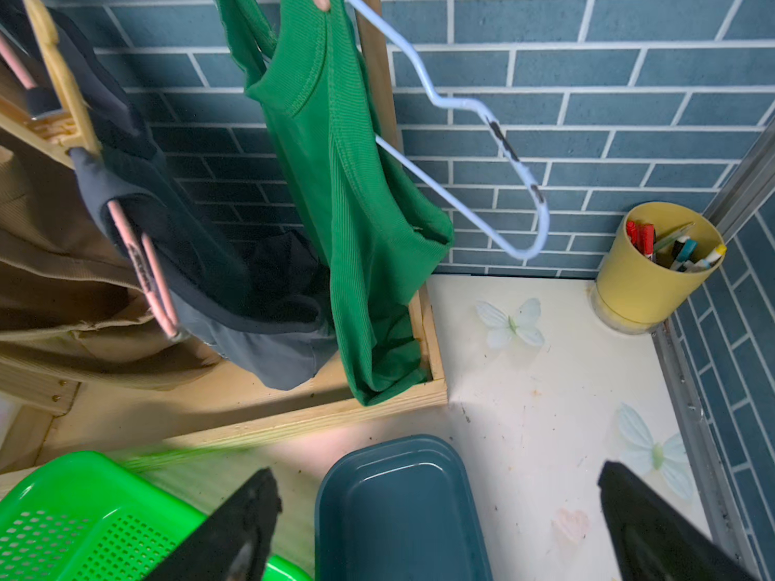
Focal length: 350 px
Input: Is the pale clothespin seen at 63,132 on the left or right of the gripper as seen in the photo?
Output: Left
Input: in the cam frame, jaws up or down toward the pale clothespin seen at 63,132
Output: Up
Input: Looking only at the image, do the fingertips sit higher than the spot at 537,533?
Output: Yes
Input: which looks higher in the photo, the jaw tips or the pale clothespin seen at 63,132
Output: The pale clothespin seen at 63,132
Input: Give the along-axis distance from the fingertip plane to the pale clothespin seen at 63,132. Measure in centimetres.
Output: About 10.4 cm
